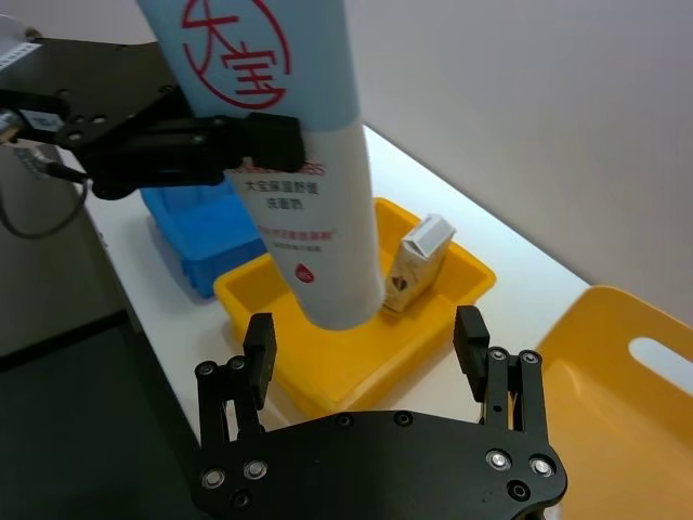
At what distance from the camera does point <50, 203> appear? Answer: 0.936 metres
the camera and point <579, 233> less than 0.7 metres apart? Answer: yes
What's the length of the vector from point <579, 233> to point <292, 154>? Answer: 0.507 metres
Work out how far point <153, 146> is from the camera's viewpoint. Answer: 0.136 metres
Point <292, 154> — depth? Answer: 0.140 metres
